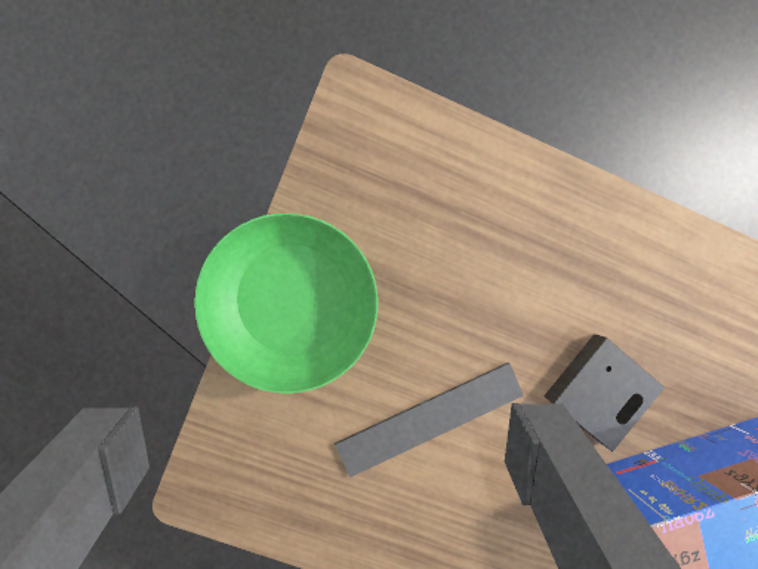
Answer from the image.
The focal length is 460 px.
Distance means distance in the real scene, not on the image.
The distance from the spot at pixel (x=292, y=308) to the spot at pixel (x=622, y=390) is 25.4 cm.
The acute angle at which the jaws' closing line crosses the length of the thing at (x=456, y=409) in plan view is 24 degrees.
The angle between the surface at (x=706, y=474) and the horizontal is 90 degrees.
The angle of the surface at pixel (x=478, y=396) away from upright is 90 degrees.
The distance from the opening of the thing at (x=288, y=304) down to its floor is 3.1 cm.
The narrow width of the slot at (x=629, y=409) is 1.1 cm.
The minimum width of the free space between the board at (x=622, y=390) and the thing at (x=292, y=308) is 14.9 cm.
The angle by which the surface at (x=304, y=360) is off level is 42 degrees.
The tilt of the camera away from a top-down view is 6 degrees.
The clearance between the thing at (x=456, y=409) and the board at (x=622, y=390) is 1.8 cm.
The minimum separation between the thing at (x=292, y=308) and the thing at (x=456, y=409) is 5.9 cm.
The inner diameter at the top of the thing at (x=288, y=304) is 11.6 cm.
